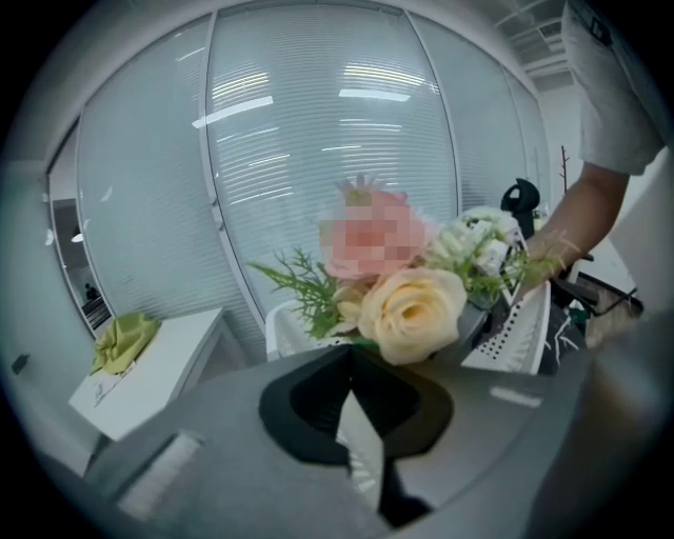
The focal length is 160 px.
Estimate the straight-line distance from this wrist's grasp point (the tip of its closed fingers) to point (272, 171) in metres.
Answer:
0.638

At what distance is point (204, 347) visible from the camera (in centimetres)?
41.7

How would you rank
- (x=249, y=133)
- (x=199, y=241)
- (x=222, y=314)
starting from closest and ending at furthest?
(x=249, y=133) → (x=199, y=241) → (x=222, y=314)

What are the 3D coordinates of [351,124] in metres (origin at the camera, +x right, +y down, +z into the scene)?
(0.032, -0.576, 0.505)

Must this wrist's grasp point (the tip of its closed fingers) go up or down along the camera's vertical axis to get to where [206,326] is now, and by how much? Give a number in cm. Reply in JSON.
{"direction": "down", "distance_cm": 16.8}

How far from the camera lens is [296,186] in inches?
21.67

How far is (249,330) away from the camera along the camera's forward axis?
676mm

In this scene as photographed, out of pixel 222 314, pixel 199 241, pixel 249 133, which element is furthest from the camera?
pixel 222 314

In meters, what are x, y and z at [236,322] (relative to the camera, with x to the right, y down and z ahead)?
(-0.506, 0.258, 0.647)

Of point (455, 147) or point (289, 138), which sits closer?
point (289, 138)

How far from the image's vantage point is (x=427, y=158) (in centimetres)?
61.4

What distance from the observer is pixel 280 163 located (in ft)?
1.663

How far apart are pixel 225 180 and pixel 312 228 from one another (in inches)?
15.35

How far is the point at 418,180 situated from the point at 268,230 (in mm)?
698

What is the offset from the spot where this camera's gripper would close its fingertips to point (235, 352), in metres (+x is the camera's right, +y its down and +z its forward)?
(-0.508, 0.336, 0.492)

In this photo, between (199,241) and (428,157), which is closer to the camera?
(199,241)

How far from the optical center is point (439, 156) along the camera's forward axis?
622 millimetres

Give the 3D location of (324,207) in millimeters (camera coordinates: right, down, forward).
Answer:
(-73, -240, 602)

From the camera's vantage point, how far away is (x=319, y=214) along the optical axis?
605 mm

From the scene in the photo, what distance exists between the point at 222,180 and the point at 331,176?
419 millimetres

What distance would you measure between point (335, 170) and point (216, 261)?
602 mm

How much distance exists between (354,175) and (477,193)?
0.791 meters

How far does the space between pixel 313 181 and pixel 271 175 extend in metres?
0.162

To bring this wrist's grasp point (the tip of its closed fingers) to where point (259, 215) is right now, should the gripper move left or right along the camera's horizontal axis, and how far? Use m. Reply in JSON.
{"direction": "left", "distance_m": 0.329}

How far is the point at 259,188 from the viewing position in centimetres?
51.9

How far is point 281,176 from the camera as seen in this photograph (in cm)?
52.4
